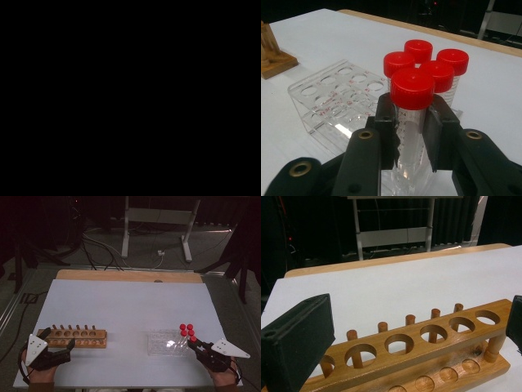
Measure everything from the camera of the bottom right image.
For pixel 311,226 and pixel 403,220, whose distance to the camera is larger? pixel 403,220
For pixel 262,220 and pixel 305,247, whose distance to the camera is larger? pixel 305,247
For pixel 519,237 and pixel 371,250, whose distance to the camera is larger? pixel 371,250
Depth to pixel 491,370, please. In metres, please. 0.19 m
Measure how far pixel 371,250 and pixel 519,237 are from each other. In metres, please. 1.60 m
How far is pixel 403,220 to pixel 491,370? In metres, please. 2.13 m
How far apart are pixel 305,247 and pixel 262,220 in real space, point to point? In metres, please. 0.79 m
